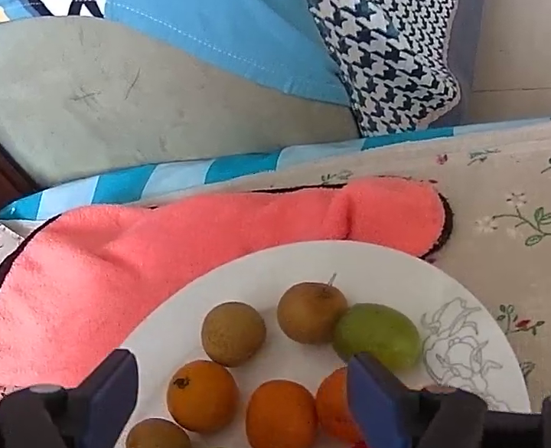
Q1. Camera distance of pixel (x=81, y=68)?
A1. 14.7 inches.

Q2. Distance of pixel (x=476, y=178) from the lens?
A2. About 11.0 inches from the camera.

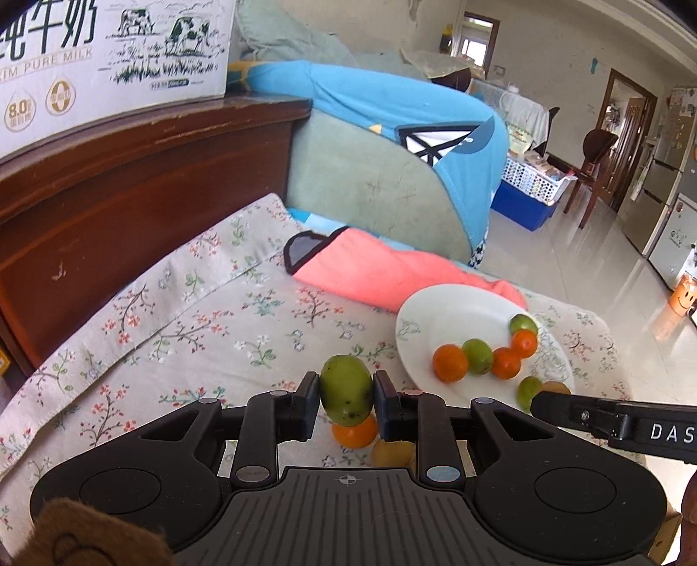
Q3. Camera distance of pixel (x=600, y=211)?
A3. 115.0 inches.

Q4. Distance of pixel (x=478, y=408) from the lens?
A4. About 3.6 inches from the camera.

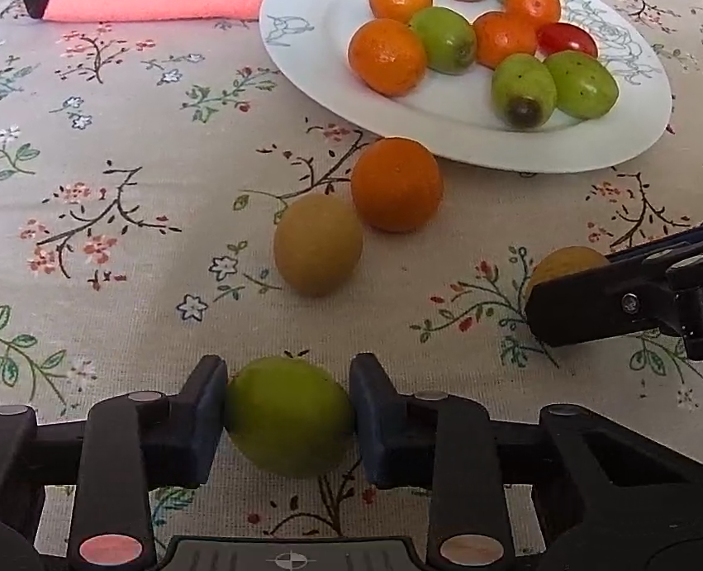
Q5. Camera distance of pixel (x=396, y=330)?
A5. 7.4 inches.

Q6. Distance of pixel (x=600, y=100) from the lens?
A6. About 9.4 inches from the camera.

